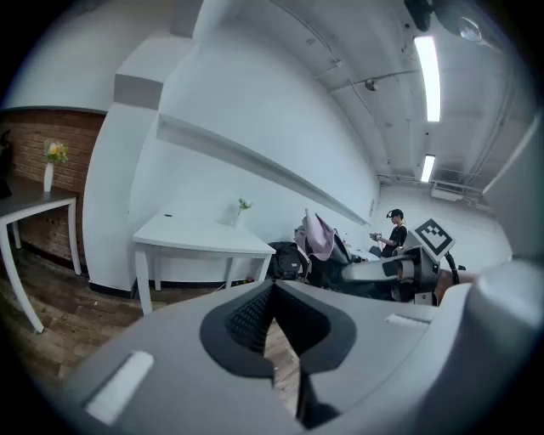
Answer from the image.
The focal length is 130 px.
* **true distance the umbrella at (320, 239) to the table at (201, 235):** 70.3 cm
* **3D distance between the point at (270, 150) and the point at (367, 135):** 254.1 cm
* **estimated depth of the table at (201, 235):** 69.3 cm
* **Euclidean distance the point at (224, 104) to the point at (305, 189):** 133.3 cm
